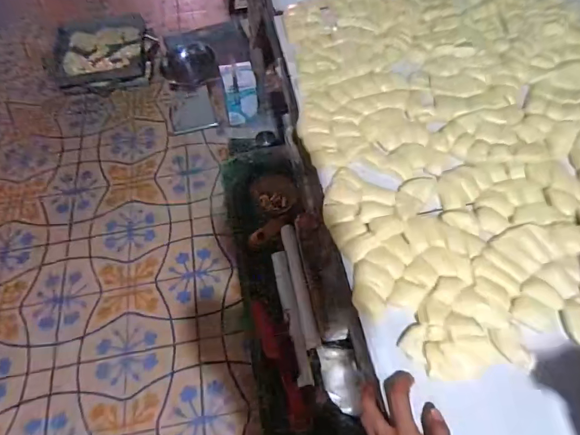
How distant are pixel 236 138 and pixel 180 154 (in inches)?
13.40

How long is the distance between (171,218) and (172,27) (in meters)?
1.336

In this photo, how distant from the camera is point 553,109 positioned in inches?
25.98

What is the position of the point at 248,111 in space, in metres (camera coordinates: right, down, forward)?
(-0.168, -0.426, 1.568)

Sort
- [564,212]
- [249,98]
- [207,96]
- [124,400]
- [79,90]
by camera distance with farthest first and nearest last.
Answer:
[79,90]
[207,96]
[249,98]
[124,400]
[564,212]

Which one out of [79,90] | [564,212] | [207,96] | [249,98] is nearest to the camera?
[564,212]

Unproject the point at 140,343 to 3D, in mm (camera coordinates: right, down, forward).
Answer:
(-533, 448, 1413)

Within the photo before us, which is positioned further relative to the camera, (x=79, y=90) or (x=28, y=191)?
(x=79, y=90)

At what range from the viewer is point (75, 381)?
1.371 metres

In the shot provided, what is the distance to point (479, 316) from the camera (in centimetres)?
48.0

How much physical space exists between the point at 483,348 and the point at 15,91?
7.287ft

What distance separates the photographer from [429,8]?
30.83 inches

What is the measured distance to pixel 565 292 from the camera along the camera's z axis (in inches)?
19.72

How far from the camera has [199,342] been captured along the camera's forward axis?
141.7 centimetres

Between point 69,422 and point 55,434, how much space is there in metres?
0.047

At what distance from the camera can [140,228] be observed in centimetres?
163.2

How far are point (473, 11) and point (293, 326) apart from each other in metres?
0.703

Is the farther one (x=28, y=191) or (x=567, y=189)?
(x=28, y=191)

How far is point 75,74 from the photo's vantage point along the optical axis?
2.028 meters

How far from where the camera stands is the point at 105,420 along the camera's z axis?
4.293ft

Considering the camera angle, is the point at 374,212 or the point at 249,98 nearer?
the point at 374,212

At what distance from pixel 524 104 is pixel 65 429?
157.6 centimetres

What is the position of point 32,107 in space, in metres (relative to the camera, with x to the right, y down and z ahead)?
(-1.237, -0.527, 1.885)
